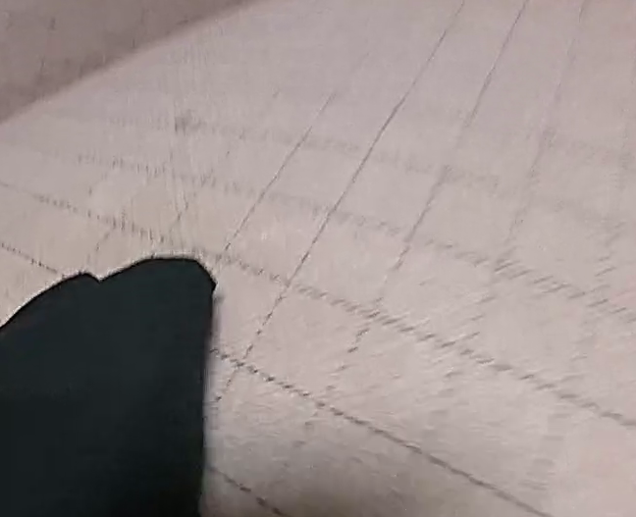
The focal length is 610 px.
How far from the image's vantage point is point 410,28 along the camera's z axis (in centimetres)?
31.9

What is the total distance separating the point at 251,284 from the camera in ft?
0.725

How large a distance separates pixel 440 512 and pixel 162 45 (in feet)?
1.271

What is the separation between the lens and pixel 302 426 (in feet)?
0.580

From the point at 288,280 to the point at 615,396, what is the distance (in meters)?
0.119

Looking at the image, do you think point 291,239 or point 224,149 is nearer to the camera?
point 291,239

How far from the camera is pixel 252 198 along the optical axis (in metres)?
0.253

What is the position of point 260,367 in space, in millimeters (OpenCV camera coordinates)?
(-19, 36, 195)

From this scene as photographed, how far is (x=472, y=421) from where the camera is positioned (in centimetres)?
16.3

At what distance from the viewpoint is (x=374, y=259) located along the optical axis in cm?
21.3

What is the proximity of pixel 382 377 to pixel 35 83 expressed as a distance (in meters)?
0.414

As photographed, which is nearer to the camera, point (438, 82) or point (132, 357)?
point (132, 357)

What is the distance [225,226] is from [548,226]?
0.417ft

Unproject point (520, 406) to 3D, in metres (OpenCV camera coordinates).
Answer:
(0.059, 0.039, 0.162)

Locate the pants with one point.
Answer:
(40, 480)

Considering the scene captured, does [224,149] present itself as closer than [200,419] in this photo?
No

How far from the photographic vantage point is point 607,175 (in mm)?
212

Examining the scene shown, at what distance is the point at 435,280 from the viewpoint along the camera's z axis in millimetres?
200
